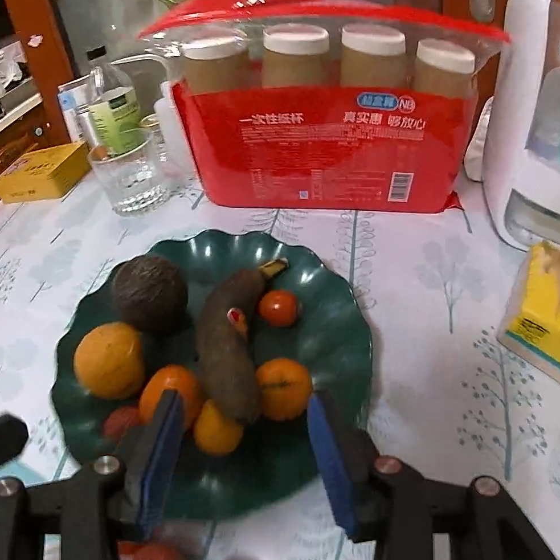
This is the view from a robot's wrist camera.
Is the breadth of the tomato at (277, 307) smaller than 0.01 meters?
no
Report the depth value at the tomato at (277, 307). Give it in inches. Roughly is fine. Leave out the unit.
10
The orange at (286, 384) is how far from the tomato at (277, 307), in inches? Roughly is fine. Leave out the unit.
3
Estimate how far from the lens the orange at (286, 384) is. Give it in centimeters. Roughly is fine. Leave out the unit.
20
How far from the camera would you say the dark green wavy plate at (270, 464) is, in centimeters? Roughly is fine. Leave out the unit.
20
